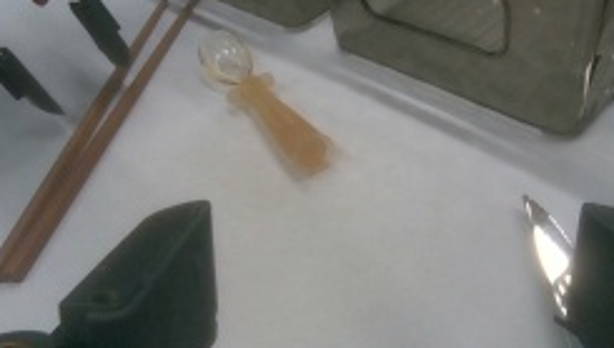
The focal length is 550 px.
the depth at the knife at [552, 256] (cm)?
~18.9 centimeters
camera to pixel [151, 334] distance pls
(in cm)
~7.1 centimeters
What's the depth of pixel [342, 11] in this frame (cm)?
~29.5 centimeters
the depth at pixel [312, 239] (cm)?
~22.0 centimeters
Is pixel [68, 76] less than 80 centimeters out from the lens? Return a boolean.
True
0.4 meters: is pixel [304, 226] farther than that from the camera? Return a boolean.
False
